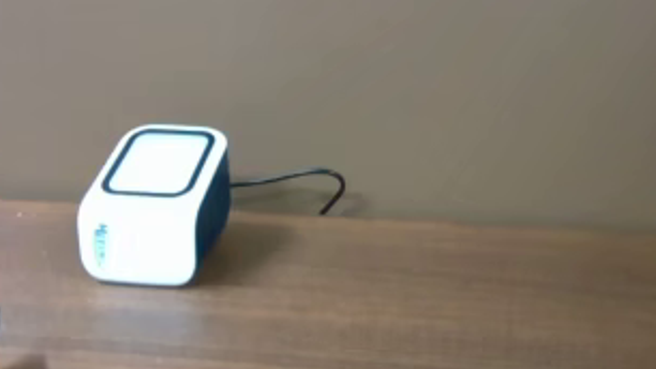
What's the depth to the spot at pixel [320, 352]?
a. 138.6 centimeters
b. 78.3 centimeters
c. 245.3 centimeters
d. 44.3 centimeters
d.
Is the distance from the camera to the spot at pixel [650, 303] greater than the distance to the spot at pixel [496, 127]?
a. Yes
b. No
b.
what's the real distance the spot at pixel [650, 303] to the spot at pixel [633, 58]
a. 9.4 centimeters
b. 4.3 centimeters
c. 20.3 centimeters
c.
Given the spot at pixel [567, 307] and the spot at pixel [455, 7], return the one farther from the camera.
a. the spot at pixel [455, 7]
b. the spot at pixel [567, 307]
a.
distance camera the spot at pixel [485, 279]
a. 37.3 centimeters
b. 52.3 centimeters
b.
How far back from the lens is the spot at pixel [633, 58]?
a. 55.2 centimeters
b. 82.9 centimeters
a.
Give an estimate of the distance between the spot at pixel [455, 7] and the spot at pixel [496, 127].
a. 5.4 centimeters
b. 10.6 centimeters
b.
